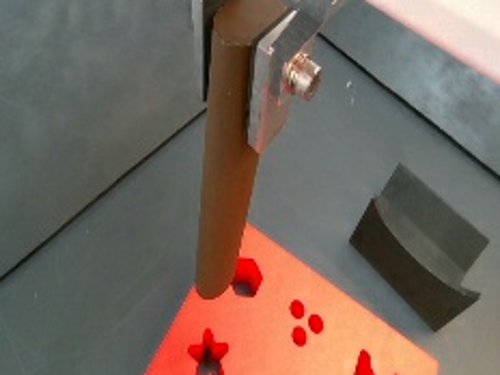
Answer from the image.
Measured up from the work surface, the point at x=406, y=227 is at 0 mm.
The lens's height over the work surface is 375 mm.
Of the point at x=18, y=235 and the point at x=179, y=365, the point at x=18, y=235 is lower.
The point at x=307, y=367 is 50 mm above the work surface.
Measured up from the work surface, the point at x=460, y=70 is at 59 mm.
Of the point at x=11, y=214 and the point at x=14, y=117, the point at x=14, y=117 is higher.
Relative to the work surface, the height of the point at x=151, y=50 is 79 mm.
